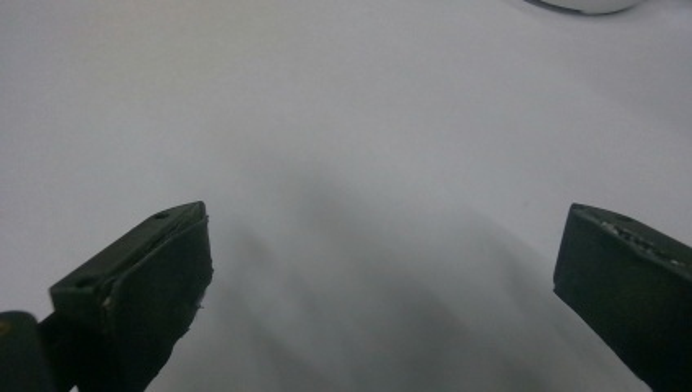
Determine whether the surface at [150, 350] is positioned at a distance of less than 9 cm from the camera. yes
how far away is the surface at [139, 239] from the camera in this shot
Answer in cm. 6.9 cm
Does the surface at [39, 167] appear closer to the camera than the surface at [394, 342] in this picture? no
I want to know how far the surface at [98, 257] is from the camera. Answer in cm. 6.4 cm
please estimate depth for the surface at [661, 206]
Answer in cm. 15.1 cm
what depth is the surface at [467, 172] at
Answer in cm. 15.2 cm
